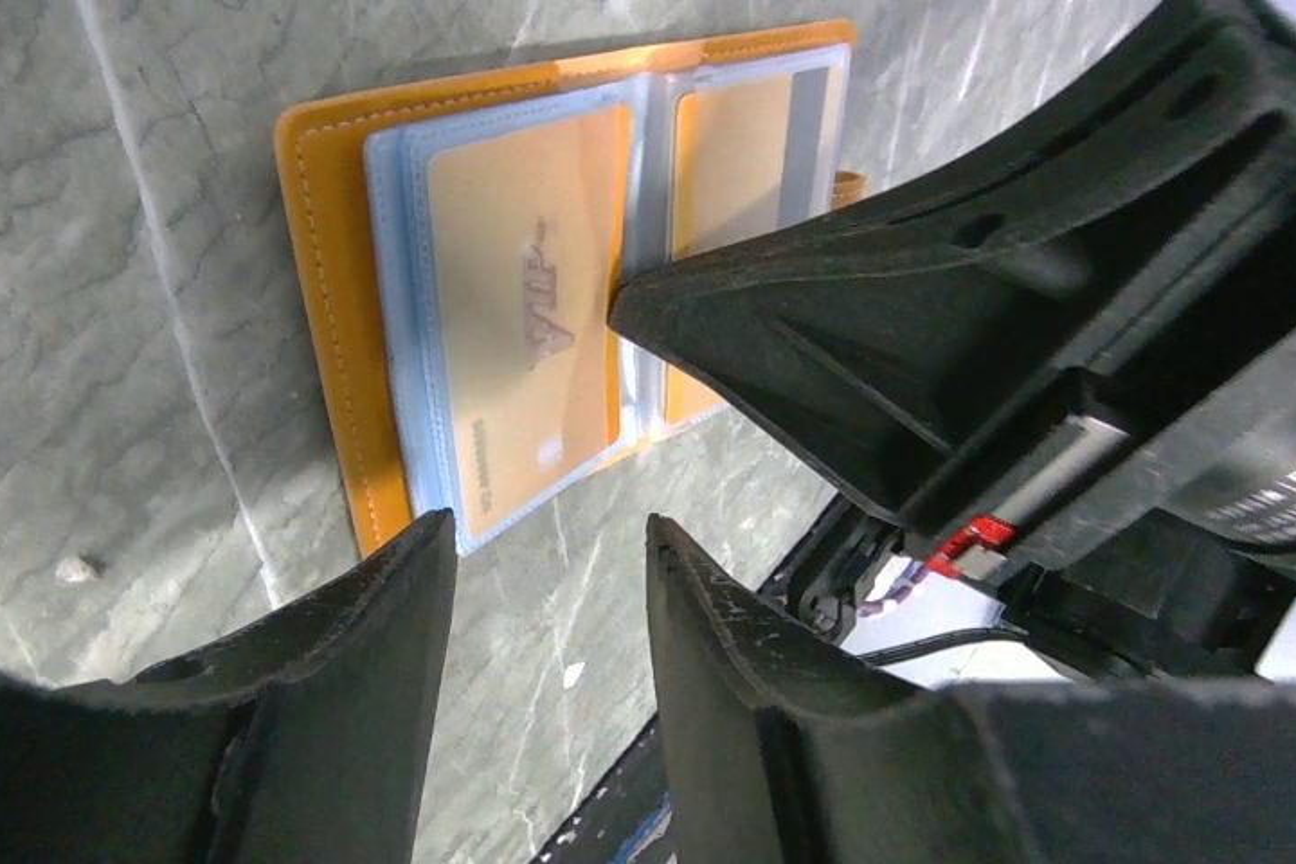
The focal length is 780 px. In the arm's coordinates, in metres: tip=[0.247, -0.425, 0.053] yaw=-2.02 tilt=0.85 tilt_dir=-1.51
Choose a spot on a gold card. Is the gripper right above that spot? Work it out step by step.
Gold card: at (522, 324)
Where the gripper would land: (457, 469)
Gap right in the picture ≈ 0.019 m
Gap up in the picture ≈ 0.028 m
Picture right, in the arm's axes = (cos(yaw), sin(yaw)) = (cos(-2.02), sin(-2.02)) = (-0.434, -0.901)
Picture up, in the arm's axes = (-sin(yaw), cos(yaw)) = (0.901, -0.434)
Move = gap right × picture right + gap up × picture up = 0.019 × (-0.434, -0.901) + 0.028 × (0.901, -0.434) = (0.017, -0.029) m
Target = tip + move = (0.247, -0.425) + (0.017, -0.029) = (0.264, -0.454) m
Distance to move = √(0.017² + (-0.029)²) = 0.034 m
Lined up (within 0.02 m)? 0.034 ≥ 0.02, so no
